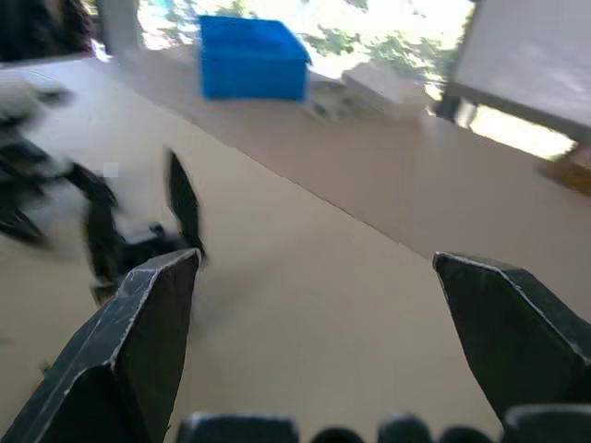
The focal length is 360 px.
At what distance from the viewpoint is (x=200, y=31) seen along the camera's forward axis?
70.1 cm

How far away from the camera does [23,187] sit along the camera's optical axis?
1.031 ft

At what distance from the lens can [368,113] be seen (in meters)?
0.657

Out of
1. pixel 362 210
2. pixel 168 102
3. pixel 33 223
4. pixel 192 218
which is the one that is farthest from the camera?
pixel 168 102

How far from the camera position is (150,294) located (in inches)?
2.79

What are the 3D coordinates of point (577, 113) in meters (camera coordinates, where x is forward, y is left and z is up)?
(0.624, -0.486, 0.186)

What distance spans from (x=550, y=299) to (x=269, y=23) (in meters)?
0.802

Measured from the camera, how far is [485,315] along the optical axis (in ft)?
0.262

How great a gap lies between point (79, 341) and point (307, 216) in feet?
1.134

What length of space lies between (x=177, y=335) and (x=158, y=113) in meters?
0.551

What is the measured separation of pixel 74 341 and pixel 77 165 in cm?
33.1

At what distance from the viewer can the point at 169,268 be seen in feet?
0.268

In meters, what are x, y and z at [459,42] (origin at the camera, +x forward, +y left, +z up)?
(0.709, -0.319, 0.350)

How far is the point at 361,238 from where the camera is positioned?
382 millimetres

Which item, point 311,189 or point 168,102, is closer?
point 311,189

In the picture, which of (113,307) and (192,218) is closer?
(113,307)

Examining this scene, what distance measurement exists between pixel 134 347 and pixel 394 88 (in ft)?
2.091

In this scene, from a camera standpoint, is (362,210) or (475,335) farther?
(362,210)

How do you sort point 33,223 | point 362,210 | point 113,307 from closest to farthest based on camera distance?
point 113,307 → point 33,223 → point 362,210

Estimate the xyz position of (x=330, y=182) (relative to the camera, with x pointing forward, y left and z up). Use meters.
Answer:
(0.458, -0.041, 0.047)

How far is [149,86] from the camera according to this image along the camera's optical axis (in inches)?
25.27

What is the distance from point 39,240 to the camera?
1.082ft

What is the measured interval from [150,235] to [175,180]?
4.7 centimetres
